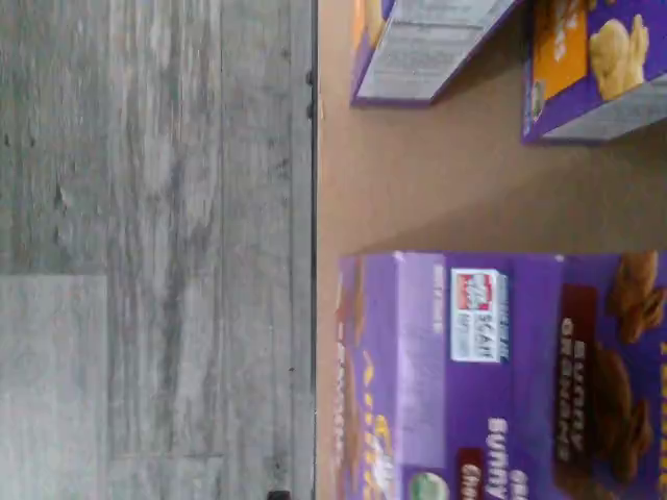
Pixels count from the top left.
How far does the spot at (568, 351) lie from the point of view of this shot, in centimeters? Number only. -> 31.8
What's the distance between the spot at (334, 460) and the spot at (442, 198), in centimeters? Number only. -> 16.2
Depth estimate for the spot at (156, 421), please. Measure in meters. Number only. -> 0.428
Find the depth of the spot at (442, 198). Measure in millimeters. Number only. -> 375
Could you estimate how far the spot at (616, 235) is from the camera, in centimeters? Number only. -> 38.4
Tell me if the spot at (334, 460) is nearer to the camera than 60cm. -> yes
